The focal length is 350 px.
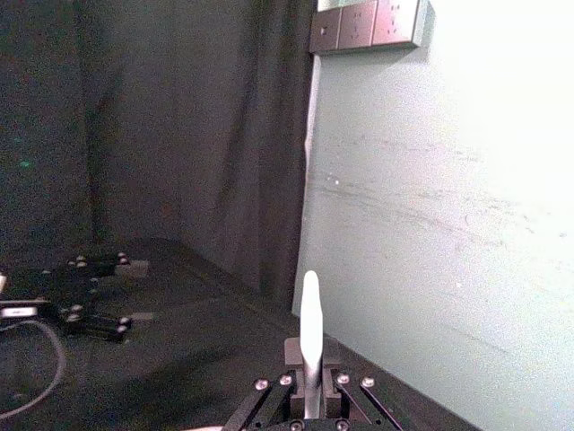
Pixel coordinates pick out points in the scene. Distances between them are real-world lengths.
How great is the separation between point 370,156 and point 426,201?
154 millimetres

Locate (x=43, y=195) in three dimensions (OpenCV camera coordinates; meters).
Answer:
(-0.457, -0.039, 0.658)

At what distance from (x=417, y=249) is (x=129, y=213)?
611 millimetres

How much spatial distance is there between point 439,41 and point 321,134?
31.1cm

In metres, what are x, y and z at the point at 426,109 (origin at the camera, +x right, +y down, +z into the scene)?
(0.266, -0.202, 0.668)

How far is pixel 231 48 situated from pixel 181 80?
0.133 metres

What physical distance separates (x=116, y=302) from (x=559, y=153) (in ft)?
2.339

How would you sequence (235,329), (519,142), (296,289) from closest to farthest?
(235,329), (519,142), (296,289)

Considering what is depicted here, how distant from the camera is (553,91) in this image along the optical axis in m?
0.531

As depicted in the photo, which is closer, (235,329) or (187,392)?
(187,392)

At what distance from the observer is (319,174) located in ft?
2.841

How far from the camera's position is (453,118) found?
63.6 centimetres

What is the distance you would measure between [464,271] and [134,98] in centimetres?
71.6

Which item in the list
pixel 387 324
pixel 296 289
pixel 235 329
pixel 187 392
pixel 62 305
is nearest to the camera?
pixel 62 305

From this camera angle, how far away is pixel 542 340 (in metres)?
0.574

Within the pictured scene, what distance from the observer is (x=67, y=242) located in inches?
27.90

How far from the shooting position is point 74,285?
337 millimetres

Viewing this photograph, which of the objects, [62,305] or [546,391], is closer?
[62,305]

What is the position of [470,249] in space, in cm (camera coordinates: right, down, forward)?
(33.4, 6.0, 63.8)

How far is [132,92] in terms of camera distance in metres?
0.690

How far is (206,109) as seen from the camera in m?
0.776

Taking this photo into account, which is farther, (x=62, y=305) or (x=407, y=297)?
(x=407, y=297)

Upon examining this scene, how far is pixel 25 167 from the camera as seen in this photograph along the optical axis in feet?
2.061
